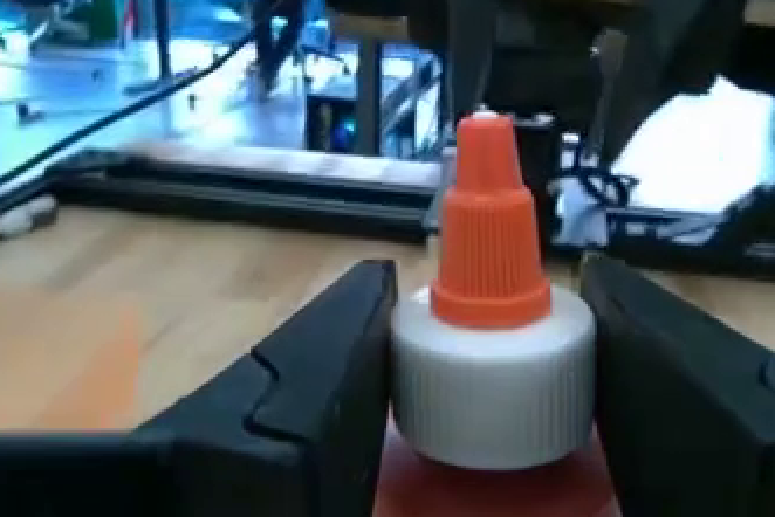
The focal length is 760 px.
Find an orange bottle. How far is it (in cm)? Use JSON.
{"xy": [495, 508], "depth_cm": 8.8}
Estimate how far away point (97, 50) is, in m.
4.666
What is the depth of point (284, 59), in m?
4.049
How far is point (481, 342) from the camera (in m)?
0.088
